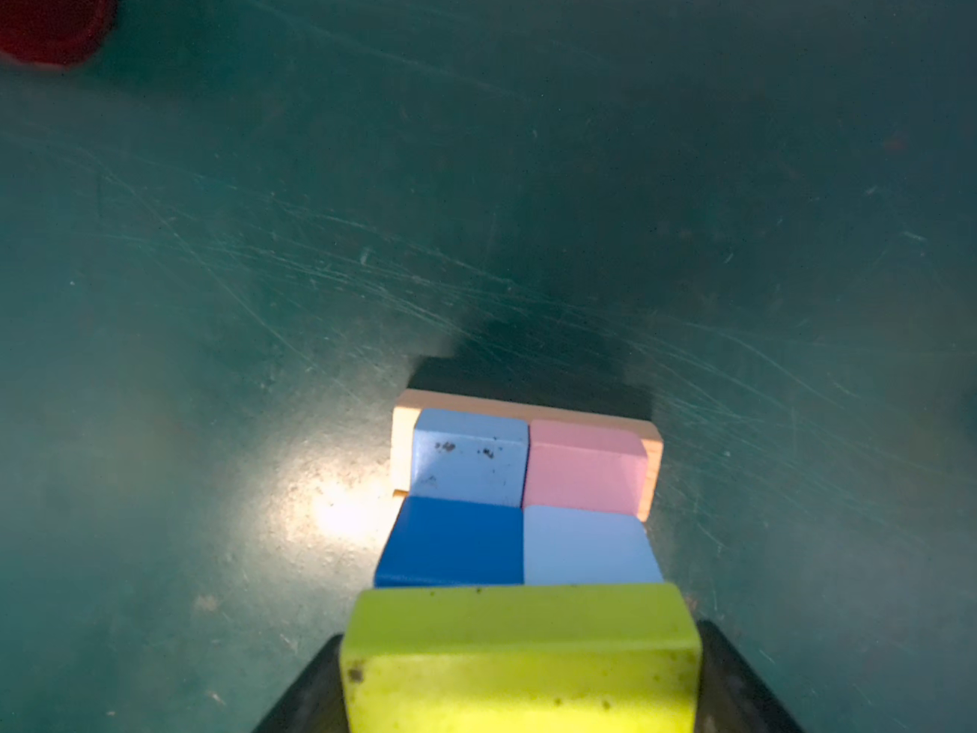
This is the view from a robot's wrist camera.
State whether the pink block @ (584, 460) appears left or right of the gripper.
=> In this image, the pink block @ (584, 460) sits on the gripper's right.
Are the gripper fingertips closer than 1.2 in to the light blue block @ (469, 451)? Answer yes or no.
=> no
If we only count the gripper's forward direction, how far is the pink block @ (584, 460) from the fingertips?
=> The fingertips would come level with the pink block @ (584, 460) after a forward move of 3.9 cm.
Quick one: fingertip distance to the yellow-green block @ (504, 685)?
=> The gap between the jaw tips and the yellow-green block @ (504, 685) is about 1.2 cm.
